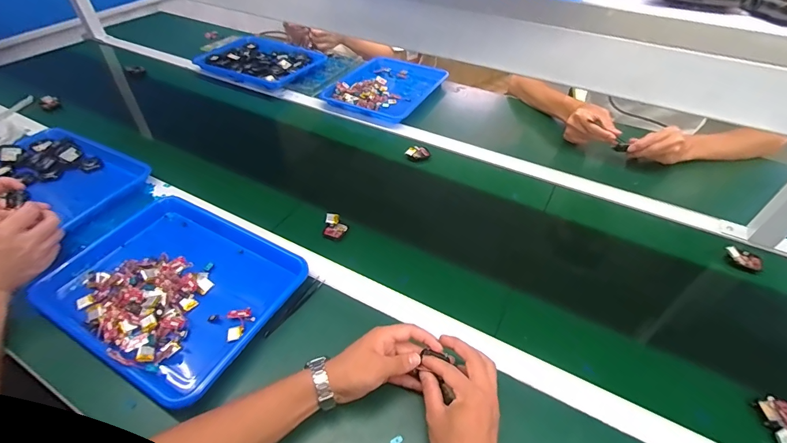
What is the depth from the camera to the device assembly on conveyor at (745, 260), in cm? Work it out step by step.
Edge pixels: (724, 248), (762, 263)
Real size across the view ≈ 7.0 cm
Size in pixels = √((762 - 724)² + (263 - 248)²) = 41 px
Focal length ≈ 380 px
Depth = focal length × real size / size in pixels = 380 × 7.0 / 41 = 64.9 cm
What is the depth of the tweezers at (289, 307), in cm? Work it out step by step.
Edge pixels: (317, 278), (263, 338)
Real size across the view ≈ 12.0 cm
Size in pixels = √((317 - 263)² + (338 - 278)²) = 81 px
Depth = focal length × real size / size in pixels = 380 × 12.0 / 81 = 56.3 cm
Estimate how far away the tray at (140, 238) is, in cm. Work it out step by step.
Edge pixels: (229, 222), (104, 362)
Real size across the view ≈ 28.9 cm
Size in pixels = √((229 - 104)² + (362 - 222)²) = 188 px
Depth = focal length × real size / size in pixels = 380 × 28.9 / 188 = 58.4 cm
